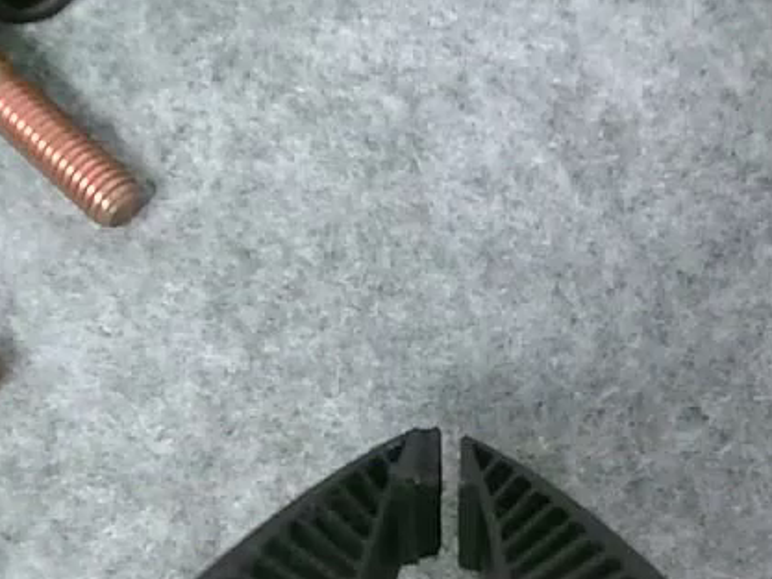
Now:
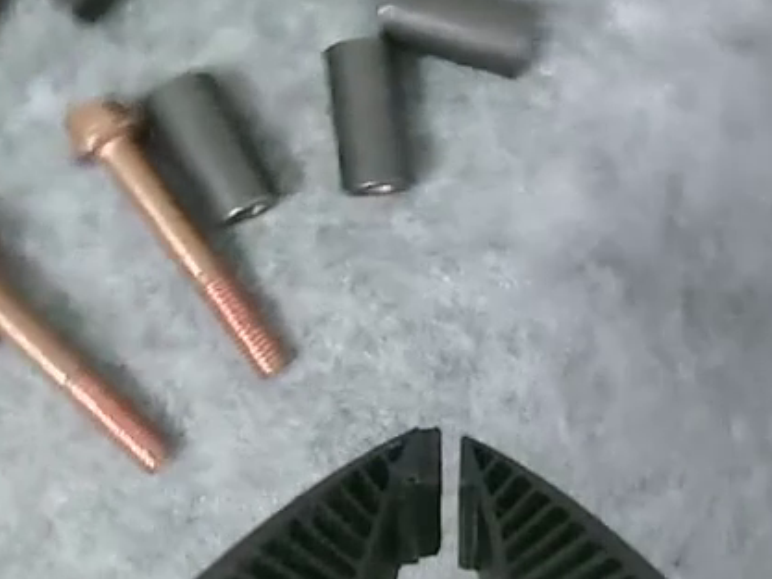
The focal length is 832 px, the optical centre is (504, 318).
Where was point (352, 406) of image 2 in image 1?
[253, 242]
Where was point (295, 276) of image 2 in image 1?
[130, 77]
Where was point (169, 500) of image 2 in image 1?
[9, 446]
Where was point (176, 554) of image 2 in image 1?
[37, 527]
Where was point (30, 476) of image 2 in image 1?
out of view
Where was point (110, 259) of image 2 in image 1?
out of view
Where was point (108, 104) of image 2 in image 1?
out of view
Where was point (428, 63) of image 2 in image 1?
out of view
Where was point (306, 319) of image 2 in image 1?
[158, 134]
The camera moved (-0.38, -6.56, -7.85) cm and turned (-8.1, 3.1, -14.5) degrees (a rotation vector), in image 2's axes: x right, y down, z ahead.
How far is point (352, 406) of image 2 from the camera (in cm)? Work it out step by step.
In image 1: (253, 242)
Lens distortion: small
With the camera's turn undone = (253, 242) rotated by (8.1, -3.1, 14.5) degrees = (239, 50)
Disparity in y = 50 - 406 = -356 px
Pixels from centre = 50 - 318 = -268 px
Depth = (focal length * move down - pixels from centre * move ahead) / disparity = (832 * (-6.56) - (-268) * (-7.85)) / (-356) = (-5457.92 - 2103.8) / (-356) = -7561.72 / (-356) = 21.2 cm
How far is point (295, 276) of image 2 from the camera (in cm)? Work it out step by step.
In image 1: (130, 77)
Lens distortion: small
With the camera's turn undone = (130, 77) rotated by (8.1, -3.1, 14.5) degrees = (144, -166)
Disparity in y = -166 - 276 = -442 px
Pixels from centre = -166 - 318 = -484 px
Depth = (focal length * move down - pixels from centre * move ahead) / disparity = (832 * (-6.56) - (-484) * (-7.85)) / (-442) = (-5457.92 - 3799.4) / (-442) = -9257.32 / (-442) = 20.9 cm
